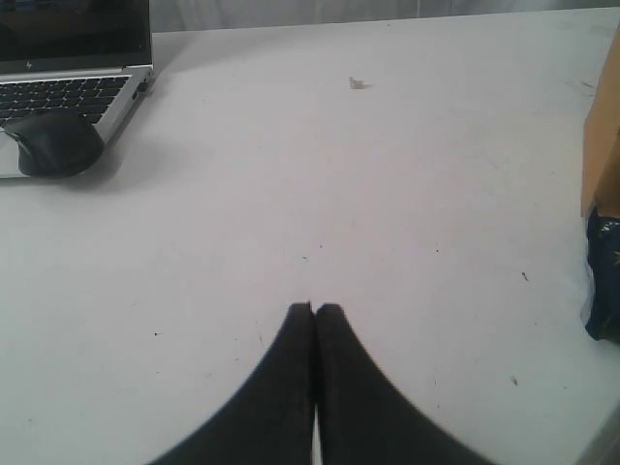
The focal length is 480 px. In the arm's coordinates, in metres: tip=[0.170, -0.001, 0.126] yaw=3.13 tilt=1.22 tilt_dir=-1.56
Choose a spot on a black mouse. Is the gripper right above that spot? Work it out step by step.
Black mouse: at (53, 144)
Spot straight below the gripper: below the image
Gap right in the image ≈ -0.205 m
Gap up in the image ≈ 0.244 m
Image right, in the arm's axes = (cos(yaw), sin(yaw)) = (cos(3.13), sin(3.13)) = (-1.000, 0.012)
Image up, in the arm's axes = (-sin(yaw), cos(yaw)) = (-0.012, -1.000)
Move = gap right × image right + gap up × image up = -0.205 × (-1.000, 0.012) + 0.244 × (-0.012, -1.000) = (0.202, -0.246) m
Target = tip + move = (0.170, -0.001) + (0.202, -0.246) = (0.372, -0.247) m
Distance to move = √(0.202² + (-0.246)²) = 0.318 m
Lined up (within 0.02 m)? 0.318 ≥ 0.02, so no
